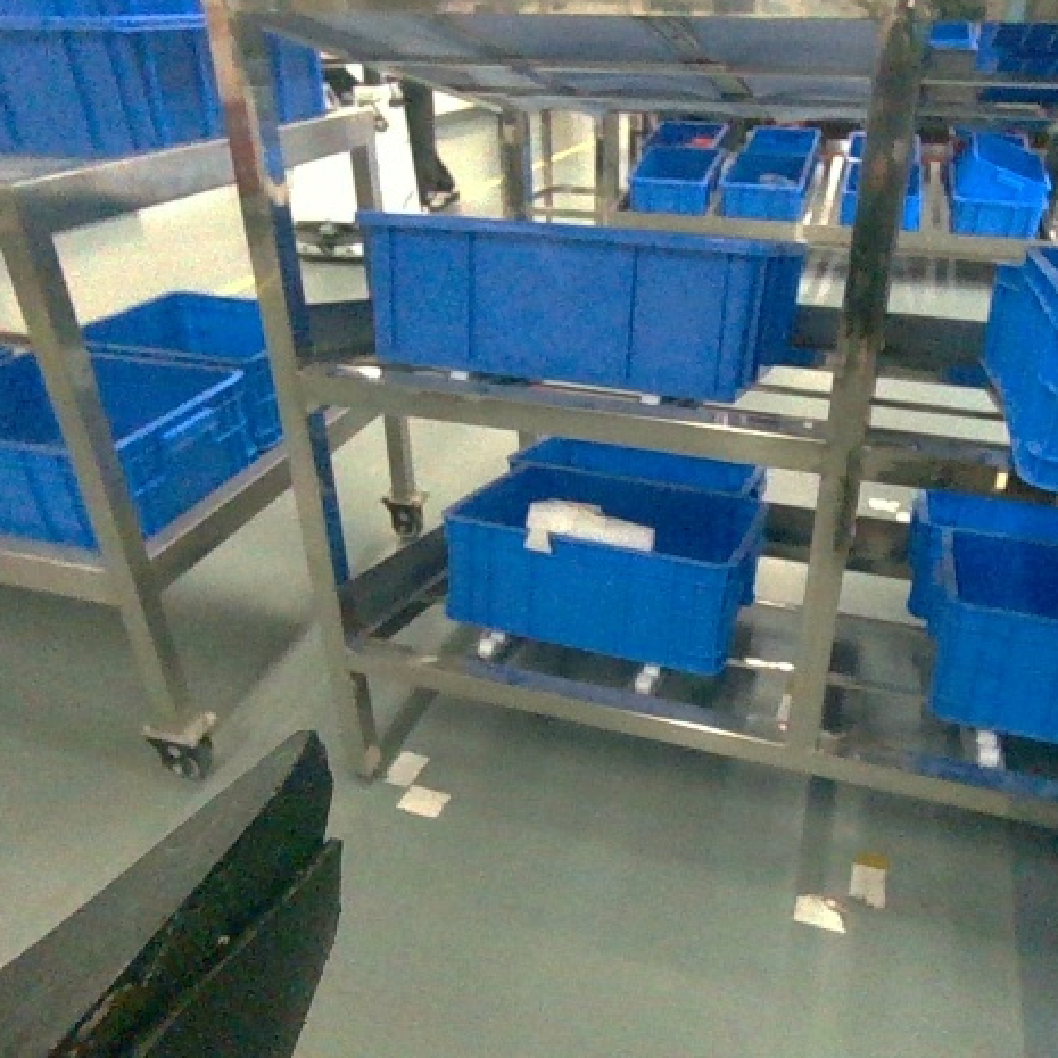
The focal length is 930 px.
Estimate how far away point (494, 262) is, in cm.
101.8
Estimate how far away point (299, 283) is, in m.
1.056
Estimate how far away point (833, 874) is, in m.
1.288
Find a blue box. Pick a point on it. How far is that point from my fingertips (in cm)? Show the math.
Where the fingertips would meet: pixel (712, 743), depth: about 10.0 cm
Blue box: pixel (660, 608), depth: about 123.7 cm
Ahead = object depth - fingertip depth = 123.7 - 10.0 = 113.7 cm
Right of the fingertips: about 2.9 cm
Down from the fingertips: about 7.6 cm
Total distance = sqrt(ahead^2 + right^2 + down^2) = sqrt(113.7^2 + 2.9^2 + 7.6^2) = 114.0 cm
